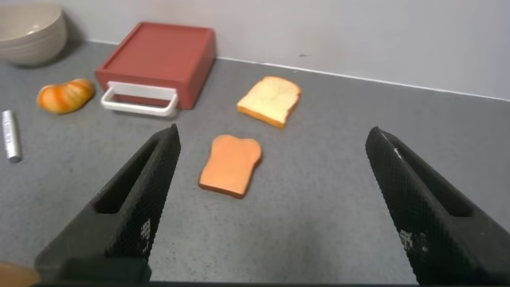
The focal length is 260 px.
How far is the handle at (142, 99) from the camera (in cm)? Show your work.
Actual size ~ 15.4 cm
Edges: (104, 95), (177, 103)
Apparent size = sqrt((177 - 104)**2 + (103 - 95)**2) = 73 px
Distance from the camera = focal length * actual size / apparent size = 260 * 15.4 / 73 = 54.8 cm
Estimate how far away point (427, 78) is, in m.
0.611
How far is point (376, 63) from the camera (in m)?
0.610
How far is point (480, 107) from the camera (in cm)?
58.8
